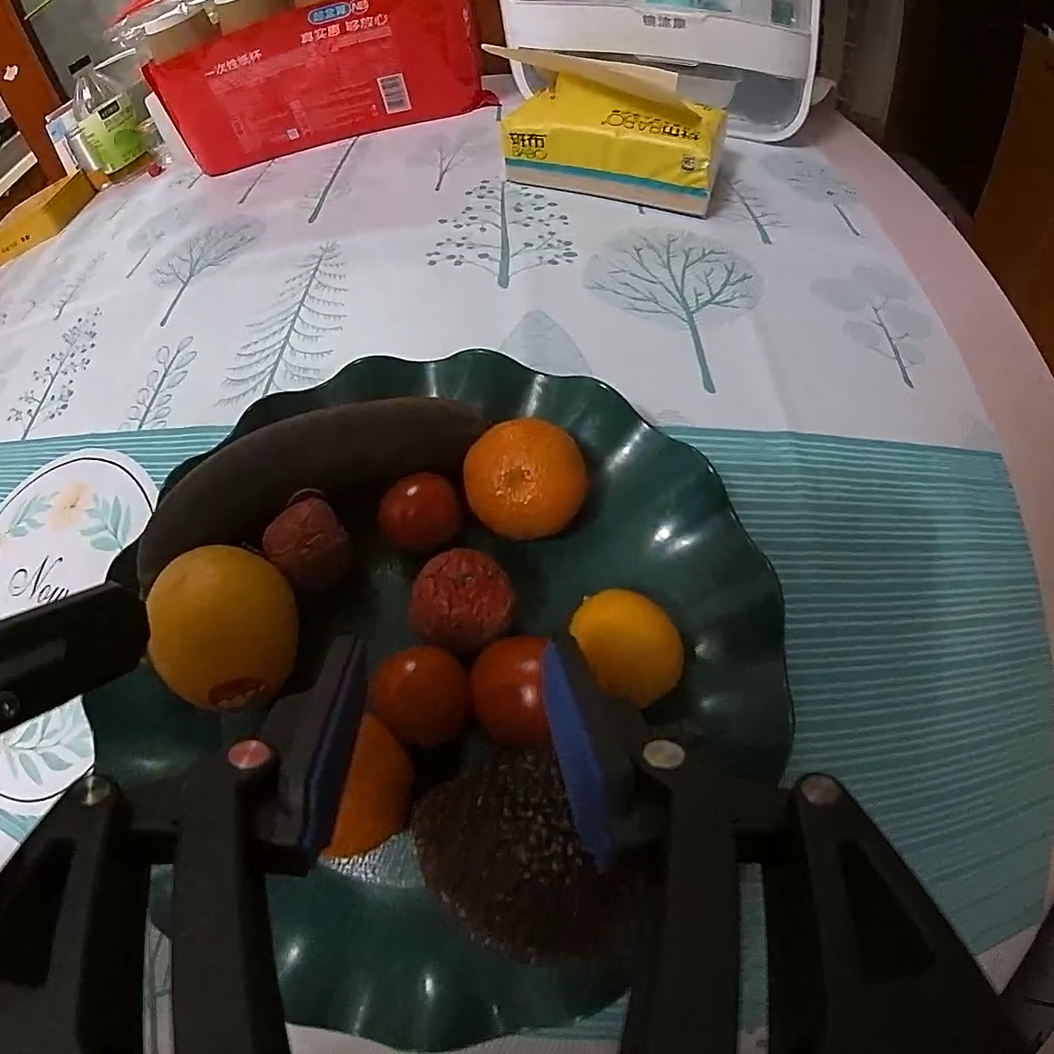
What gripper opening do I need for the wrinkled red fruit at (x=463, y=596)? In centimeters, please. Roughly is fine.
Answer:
3 centimeters
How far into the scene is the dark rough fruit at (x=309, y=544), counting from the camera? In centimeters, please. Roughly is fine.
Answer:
17 centimeters
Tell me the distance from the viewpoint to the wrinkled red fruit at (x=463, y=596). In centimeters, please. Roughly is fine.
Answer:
16 centimeters
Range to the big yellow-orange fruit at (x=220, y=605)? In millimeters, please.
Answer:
147 millimeters
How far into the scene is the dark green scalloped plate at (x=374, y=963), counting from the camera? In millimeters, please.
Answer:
118 millimeters
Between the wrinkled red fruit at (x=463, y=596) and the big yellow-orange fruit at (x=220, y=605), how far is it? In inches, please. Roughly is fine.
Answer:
3 inches
